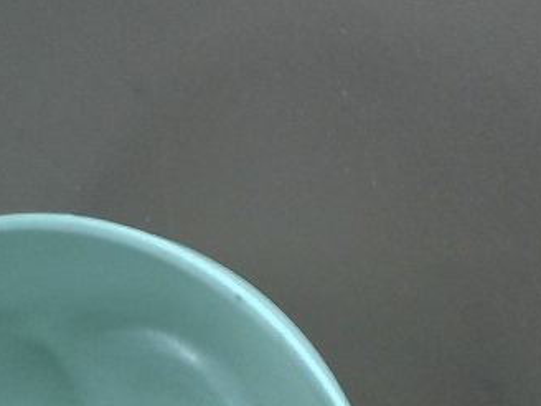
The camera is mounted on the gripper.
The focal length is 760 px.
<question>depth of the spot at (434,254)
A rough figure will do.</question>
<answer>19 cm</answer>
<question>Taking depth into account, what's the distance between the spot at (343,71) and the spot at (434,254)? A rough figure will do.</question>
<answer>5 cm</answer>
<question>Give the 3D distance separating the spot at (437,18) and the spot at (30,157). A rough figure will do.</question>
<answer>11 cm</answer>
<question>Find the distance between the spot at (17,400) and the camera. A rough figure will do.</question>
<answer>20 cm</answer>
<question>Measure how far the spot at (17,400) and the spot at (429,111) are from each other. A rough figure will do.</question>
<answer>12 cm</answer>
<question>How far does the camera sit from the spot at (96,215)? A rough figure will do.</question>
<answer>21 cm</answer>
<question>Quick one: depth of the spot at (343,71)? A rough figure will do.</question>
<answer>19 cm</answer>
